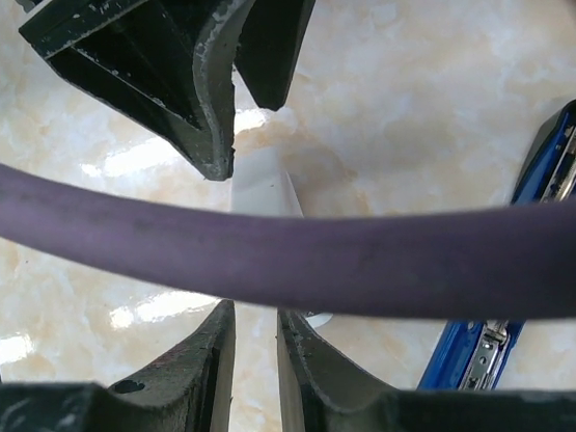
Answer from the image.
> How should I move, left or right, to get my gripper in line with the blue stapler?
right
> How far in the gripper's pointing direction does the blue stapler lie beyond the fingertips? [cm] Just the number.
2.1
